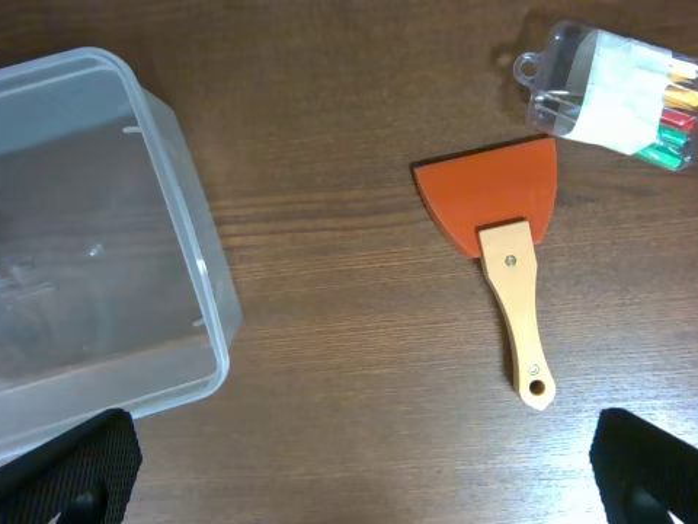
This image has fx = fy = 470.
1. The container at column 618, row 89 would end up on which side, left or right, if the picture were turned through 180°?
left
2. I want a half-size crop that excludes the orange scraper. Which half do I discard, right or left?
right
3. Coming at the orange scraper from the side opposite the gripper: is that from the right or left in the image?
right
